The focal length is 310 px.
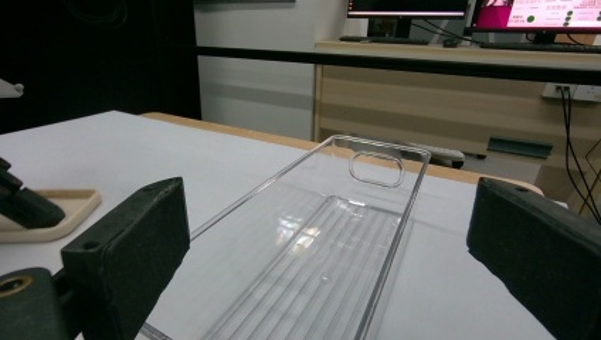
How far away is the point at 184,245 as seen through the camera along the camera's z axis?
9.5 centimetres

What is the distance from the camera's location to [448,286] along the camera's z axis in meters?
0.229

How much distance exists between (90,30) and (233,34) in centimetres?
63.4

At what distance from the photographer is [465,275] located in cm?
24.0

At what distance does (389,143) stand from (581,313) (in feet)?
0.792

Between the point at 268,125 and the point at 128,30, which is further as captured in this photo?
the point at 268,125

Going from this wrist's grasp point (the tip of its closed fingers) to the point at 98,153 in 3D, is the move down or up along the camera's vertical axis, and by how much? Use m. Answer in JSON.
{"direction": "up", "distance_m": 0.030}

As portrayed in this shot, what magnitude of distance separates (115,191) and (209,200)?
112 mm

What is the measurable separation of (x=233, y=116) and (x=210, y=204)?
5.137 feet

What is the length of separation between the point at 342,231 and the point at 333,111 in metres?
1.333

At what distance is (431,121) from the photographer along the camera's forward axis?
1366mm

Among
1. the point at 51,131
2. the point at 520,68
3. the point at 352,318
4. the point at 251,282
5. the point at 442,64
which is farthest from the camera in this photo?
the point at 442,64

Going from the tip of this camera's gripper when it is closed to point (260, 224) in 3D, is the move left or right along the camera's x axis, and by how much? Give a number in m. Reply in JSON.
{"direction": "left", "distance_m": 0.039}

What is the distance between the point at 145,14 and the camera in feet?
4.574

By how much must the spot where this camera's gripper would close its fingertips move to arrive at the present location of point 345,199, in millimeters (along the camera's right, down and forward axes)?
(42, 26, 230)

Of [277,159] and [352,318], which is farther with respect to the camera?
[277,159]

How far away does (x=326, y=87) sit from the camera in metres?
1.532

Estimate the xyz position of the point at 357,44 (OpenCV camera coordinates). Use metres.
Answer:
(0.258, -0.554, 1.361)

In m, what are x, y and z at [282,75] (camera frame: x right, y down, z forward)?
(-0.086, -0.482, 1.581)

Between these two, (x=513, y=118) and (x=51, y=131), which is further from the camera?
(x=513, y=118)

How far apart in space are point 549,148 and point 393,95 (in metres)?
0.641

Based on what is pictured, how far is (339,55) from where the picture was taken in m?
1.130

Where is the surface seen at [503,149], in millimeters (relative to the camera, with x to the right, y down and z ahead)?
(854, -84, 1278)

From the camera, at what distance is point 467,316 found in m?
0.204

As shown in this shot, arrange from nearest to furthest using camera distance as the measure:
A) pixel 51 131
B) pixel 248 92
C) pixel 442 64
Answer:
pixel 51 131, pixel 442 64, pixel 248 92

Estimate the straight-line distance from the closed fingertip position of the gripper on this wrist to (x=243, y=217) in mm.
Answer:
113

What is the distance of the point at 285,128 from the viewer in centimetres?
169.4
